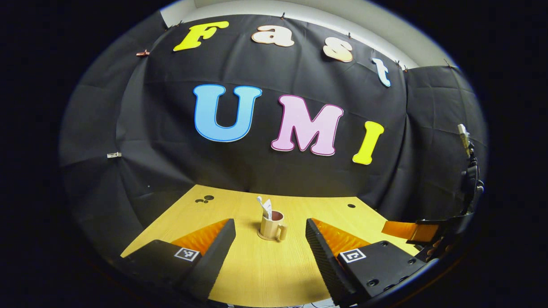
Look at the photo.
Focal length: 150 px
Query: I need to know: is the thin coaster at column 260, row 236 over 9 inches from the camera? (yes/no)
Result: yes
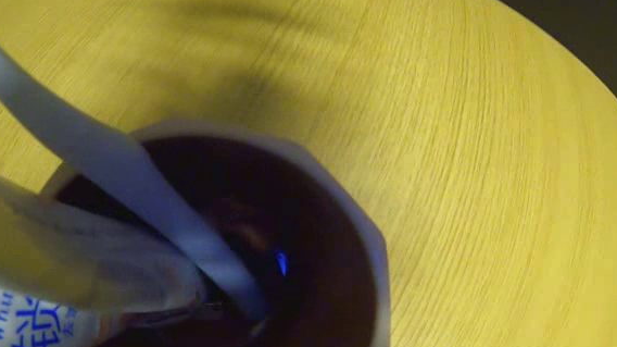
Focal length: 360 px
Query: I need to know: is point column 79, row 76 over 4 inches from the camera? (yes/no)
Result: yes
